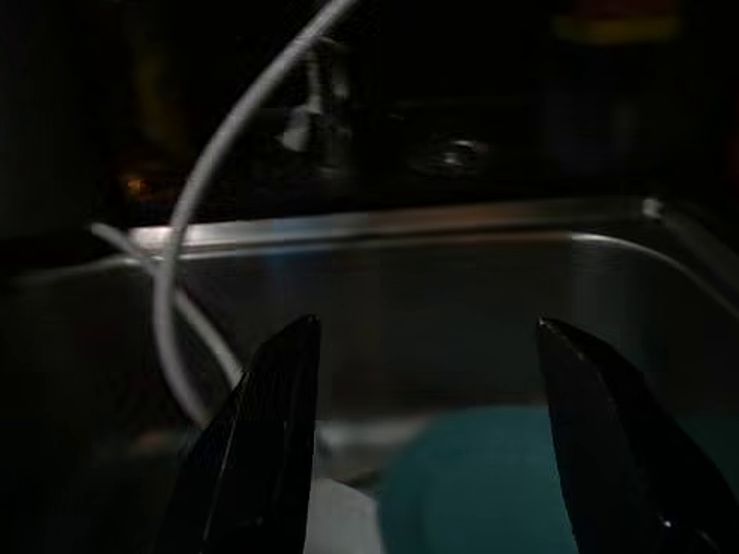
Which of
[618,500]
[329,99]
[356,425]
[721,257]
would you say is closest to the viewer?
[618,500]

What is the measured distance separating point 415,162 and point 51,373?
332mm

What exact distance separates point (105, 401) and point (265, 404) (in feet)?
1.568

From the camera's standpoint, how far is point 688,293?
406 mm

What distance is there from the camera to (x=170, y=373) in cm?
36.2

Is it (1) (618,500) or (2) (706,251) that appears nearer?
(1) (618,500)

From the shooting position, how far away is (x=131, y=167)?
0.487 meters

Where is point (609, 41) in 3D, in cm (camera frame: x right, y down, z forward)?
(17.8, -17.6, 44.2)

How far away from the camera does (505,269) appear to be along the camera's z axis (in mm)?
480

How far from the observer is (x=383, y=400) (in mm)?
536

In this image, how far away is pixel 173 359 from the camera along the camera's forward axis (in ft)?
1.184

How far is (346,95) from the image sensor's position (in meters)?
0.473

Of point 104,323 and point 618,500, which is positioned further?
point 104,323

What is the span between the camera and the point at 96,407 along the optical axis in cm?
50.5

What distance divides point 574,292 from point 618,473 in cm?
41.7

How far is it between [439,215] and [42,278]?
12.20 inches

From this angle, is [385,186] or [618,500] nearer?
[618,500]

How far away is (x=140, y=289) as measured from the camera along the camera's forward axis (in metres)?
0.484

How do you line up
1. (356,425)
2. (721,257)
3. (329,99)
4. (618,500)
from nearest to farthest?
1. (618,500)
2. (721,257)
3. (329,99)
4. (356,425)

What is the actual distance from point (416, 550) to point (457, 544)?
0.030m

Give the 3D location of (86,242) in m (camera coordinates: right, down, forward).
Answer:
(-0.222, -0.028, 0.481)

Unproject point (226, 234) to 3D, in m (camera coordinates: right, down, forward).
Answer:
(-0.113, -0.034, 0.483)

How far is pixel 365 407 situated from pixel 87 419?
227mm
